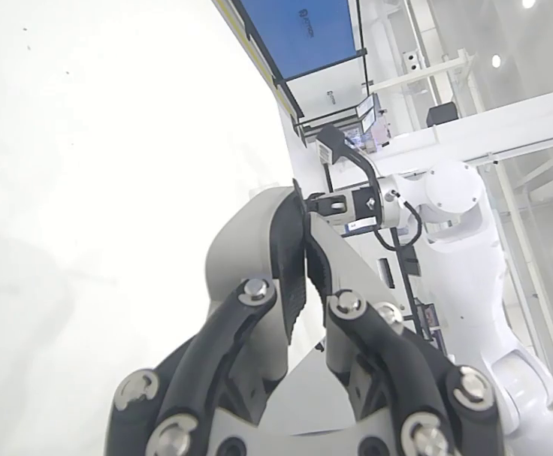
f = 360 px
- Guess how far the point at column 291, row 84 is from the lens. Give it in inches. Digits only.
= 142.8
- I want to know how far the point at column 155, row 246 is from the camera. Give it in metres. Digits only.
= 0.275
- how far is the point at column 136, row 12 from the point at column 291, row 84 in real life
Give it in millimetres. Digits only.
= 3591
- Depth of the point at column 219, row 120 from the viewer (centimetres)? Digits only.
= 45.8
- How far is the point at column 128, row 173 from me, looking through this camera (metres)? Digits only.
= 0.263
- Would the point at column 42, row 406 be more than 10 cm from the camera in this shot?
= yes
